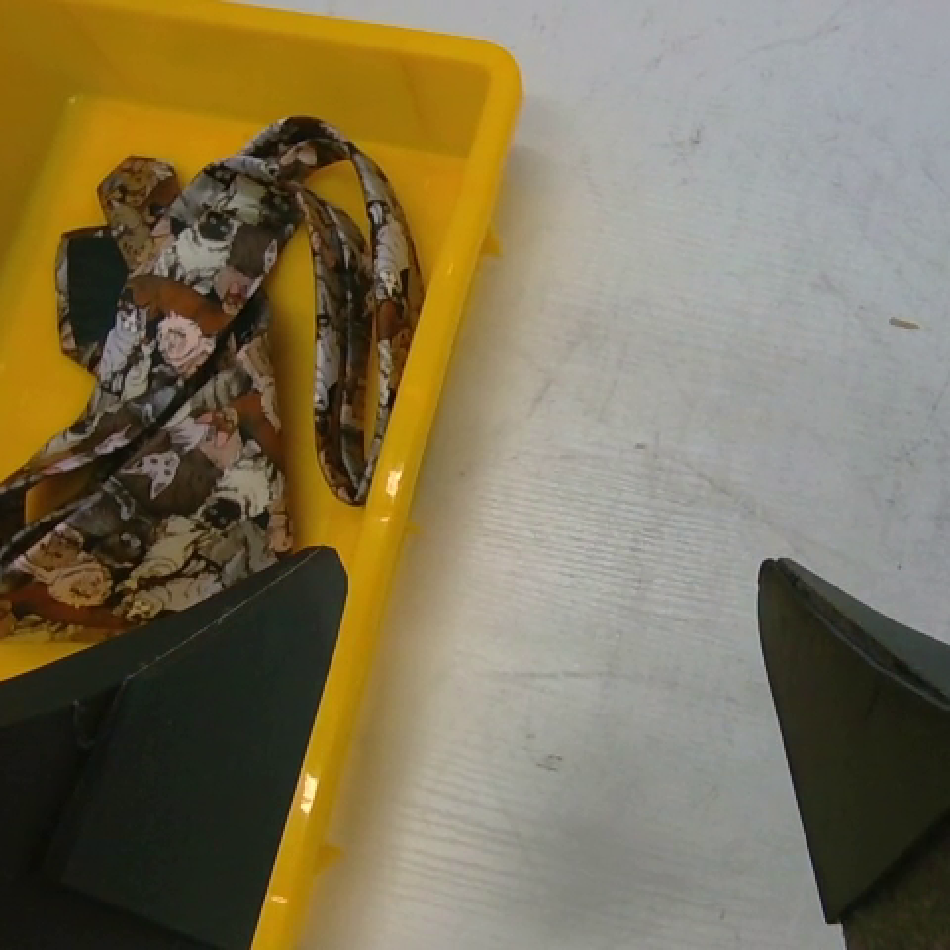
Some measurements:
Q: With 20cm more along my pointing direction, would I still be short of the yellow tray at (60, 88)? Return JSON.
A: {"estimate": true}
Q: Side of the yellow tray with respect to the end effector: left or right? Return JSON.
A: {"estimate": "left"}
